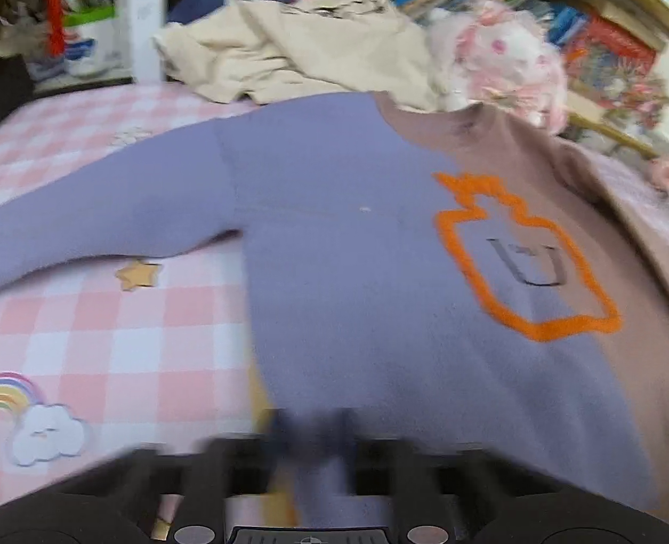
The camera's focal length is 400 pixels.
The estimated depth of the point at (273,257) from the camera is 22cm.
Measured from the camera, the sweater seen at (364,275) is 21cm away.
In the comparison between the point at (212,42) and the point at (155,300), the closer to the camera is the point at (155,300).
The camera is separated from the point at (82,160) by 29cm.
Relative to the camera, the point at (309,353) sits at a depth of 18cm.
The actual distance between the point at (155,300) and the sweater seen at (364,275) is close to 11cm.
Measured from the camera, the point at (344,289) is 20cm away.
